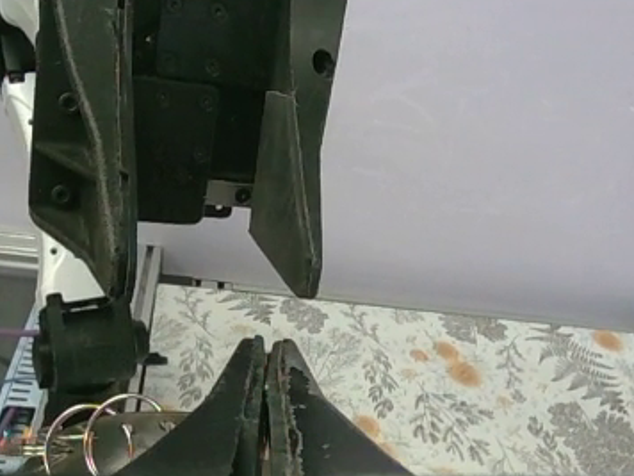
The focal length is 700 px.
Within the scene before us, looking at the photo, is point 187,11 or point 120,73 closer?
point 120,73

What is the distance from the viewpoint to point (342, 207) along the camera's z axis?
34.91 inches

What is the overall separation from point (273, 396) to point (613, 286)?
979 mm

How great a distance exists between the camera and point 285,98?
0.702 ft

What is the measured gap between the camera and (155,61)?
229 millimetres

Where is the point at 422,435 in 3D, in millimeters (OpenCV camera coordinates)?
(107, 201, 710)

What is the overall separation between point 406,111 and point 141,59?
625mm

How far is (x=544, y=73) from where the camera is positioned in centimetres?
81.6

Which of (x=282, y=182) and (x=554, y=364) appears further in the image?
(x=554, y=364)

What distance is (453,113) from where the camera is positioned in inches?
32.76

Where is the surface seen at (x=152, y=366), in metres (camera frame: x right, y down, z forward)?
(-0.172, 0.134, 0.714)

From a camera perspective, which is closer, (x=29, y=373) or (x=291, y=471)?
(x=291, y=471)

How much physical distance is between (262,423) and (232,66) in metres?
0.16

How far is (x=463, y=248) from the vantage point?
93.7 cm

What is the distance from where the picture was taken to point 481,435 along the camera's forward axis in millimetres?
727

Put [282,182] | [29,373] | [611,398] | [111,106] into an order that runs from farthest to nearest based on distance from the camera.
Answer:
[611,398], [29,373], [282,182], [111,106]

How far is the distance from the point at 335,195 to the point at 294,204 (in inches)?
26.92

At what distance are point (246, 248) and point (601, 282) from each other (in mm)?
494

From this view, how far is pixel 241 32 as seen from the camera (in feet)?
0.77

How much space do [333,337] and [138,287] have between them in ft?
0.78

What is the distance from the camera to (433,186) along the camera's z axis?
0.88m

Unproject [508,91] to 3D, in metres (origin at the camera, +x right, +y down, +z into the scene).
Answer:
(0.219, -0.167, 0.823)

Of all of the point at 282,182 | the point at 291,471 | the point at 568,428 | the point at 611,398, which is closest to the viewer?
the point at 291,471
